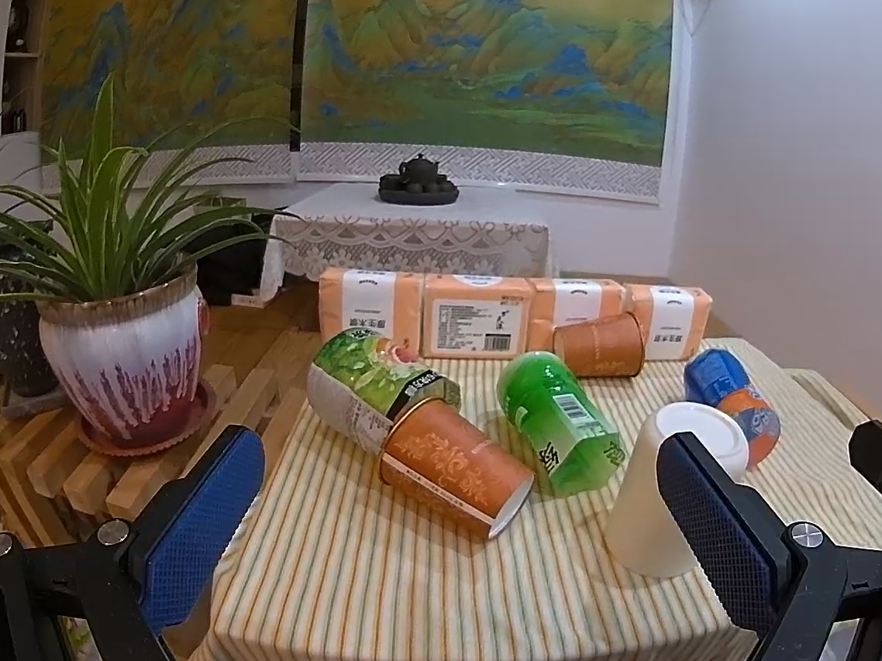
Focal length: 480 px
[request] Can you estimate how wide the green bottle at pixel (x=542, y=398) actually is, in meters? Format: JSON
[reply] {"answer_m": 0.054}
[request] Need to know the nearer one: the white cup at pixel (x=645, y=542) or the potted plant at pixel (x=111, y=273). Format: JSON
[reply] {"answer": "white cup"}
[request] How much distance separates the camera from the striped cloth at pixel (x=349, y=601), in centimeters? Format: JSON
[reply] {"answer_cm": 22.3}
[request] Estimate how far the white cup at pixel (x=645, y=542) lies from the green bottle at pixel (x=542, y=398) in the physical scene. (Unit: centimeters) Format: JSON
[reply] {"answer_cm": 13.7}
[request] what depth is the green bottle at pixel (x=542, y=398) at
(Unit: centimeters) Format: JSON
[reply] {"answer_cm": 35.0}
